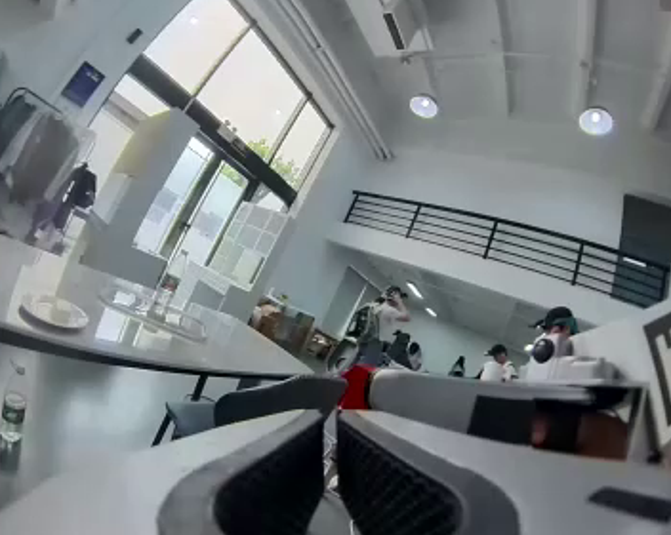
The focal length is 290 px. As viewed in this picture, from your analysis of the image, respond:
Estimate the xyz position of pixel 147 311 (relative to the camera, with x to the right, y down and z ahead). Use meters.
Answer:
(-0.618, 0.146, 0.838)

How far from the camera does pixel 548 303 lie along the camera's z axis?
12.707ft

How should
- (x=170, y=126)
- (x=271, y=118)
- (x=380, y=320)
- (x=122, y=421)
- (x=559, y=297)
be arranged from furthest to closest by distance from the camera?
(x=271, y=118) > (x=559, y=297) > (x=380, y=320) > (x=170, y=126) > (x=122, y=421)

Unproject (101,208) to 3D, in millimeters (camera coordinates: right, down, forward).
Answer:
(-2078, -530, 2101)

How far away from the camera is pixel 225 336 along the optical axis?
3.504ft

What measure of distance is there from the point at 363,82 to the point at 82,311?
629.3 centimetres

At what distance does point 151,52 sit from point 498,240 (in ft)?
19.52

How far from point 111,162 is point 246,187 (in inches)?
84.19

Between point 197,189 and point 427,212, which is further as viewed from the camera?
point 427,212

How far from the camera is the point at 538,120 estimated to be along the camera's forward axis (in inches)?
189.96

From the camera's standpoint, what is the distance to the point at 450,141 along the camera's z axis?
5.76 metres

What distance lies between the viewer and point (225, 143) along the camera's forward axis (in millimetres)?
4030

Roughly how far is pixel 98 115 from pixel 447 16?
17.564ft

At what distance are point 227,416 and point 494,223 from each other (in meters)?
5.24

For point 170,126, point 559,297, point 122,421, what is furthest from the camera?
point 559,297

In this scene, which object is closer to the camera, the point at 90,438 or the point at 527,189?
the point at 90,438

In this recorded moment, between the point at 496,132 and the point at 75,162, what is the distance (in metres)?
7.04

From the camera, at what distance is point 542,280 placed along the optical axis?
158.90 inches

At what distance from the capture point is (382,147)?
6.16m

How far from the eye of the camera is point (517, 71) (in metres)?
4.09

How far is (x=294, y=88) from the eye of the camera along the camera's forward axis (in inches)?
190.04

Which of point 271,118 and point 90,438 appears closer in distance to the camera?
point 90,438

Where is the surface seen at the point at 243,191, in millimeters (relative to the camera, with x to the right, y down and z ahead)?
(-1544, -1283, 4584)
